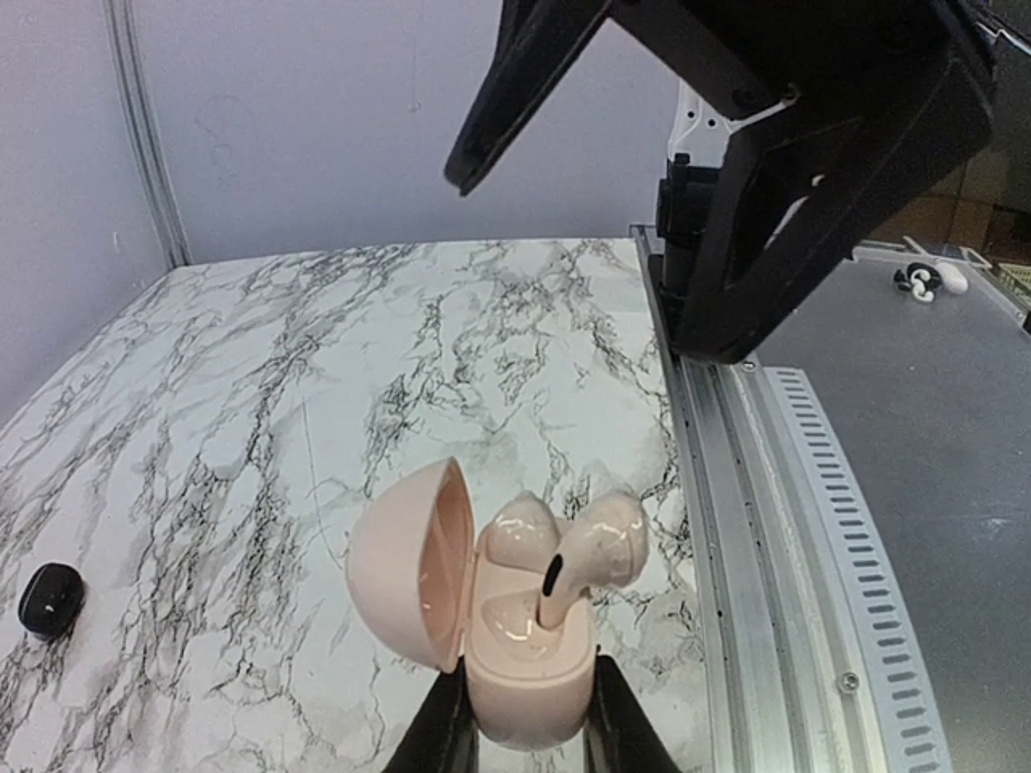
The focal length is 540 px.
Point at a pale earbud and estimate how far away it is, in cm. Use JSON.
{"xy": [603, 554], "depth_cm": 8.1}
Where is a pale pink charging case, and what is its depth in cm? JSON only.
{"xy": [427, 591], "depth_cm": 7.2}
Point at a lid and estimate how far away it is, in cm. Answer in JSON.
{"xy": [409, 551], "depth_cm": 7.4}
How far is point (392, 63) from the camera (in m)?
0.588
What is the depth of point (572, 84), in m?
0.591
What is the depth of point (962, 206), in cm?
199.1
